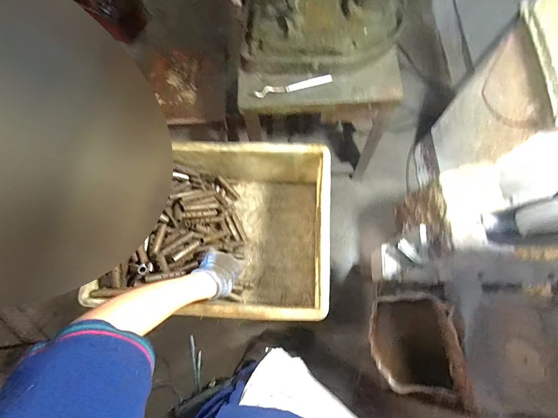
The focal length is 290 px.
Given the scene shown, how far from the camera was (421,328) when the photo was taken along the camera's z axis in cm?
111.2

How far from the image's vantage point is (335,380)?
123.8cm

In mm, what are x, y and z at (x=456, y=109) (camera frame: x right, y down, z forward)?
(651, -365, 1058)

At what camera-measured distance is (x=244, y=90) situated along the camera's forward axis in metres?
0.898

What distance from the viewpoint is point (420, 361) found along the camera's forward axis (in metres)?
1.199

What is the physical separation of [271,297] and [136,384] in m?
0.445

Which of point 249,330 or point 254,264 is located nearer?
point 254,264

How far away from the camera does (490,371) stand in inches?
21.18

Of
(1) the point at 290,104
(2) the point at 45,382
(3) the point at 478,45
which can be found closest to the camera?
(2) the point at 45,382

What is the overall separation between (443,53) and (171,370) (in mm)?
2037

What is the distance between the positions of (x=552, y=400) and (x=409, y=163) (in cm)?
115.1

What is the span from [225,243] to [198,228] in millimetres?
80

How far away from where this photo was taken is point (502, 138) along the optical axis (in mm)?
856

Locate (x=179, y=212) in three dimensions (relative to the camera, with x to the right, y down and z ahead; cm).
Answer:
(-22.4, 0.8, 64.8)

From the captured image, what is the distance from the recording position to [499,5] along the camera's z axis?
1.302 metres

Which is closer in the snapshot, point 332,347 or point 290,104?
point 290,104

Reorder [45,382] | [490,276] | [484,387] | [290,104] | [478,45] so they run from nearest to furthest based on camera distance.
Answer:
1. [45,382]
2. [484,387]
3. [490,276]
4. [290,104]
5. [478,45]

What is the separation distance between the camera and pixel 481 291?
1.896 ft

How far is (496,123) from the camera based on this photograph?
878mm

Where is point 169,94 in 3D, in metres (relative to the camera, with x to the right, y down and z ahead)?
(-0.441, -0.462, 1.164)

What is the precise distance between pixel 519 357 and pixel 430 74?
1.574 metres

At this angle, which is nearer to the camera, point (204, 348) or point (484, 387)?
point (484, 387)

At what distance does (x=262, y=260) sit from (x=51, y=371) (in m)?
0.503
